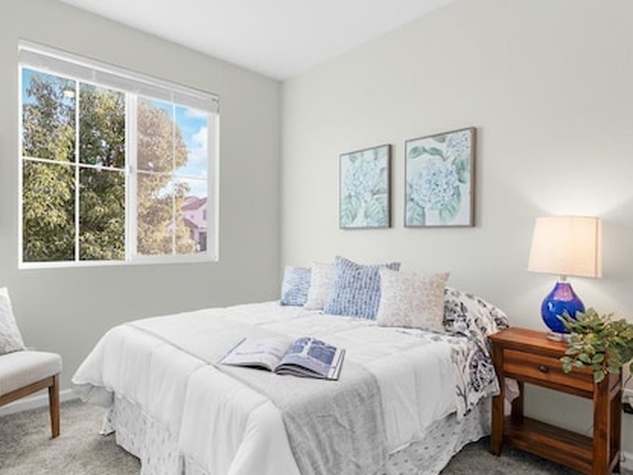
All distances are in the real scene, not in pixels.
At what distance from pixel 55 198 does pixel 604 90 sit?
3581 mm

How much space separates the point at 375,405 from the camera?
1.66 m

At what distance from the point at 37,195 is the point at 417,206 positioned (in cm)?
281

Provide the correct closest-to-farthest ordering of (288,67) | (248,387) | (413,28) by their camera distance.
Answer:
(248,387)
(413,28)
(288,67)

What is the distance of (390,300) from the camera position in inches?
99.9

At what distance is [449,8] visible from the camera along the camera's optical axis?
300 cm

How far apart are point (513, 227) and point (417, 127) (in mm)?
1026

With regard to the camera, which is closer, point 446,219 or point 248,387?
point 248,387

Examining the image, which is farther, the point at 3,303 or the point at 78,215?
the point at 78,215

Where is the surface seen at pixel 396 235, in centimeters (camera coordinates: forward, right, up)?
(332, 62, 2)

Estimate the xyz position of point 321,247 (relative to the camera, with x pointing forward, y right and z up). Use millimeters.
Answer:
(3908, 34, -95)

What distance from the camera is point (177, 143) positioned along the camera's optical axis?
355 centimetres

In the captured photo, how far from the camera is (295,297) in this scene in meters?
3.12

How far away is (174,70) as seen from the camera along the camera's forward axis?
3.42 metres

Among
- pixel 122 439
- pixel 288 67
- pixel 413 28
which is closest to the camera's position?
pixel 122 439

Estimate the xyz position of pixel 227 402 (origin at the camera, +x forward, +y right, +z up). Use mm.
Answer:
(1447, -325, -594)

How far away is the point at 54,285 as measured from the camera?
9.09ft

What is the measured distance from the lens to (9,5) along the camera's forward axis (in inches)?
101

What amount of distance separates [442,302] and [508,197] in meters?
0.85

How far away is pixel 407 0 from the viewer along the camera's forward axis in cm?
294

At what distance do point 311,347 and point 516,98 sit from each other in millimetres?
2051

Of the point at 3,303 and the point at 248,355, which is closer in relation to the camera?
the point at 248,355

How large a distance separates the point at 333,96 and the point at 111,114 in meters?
1.93
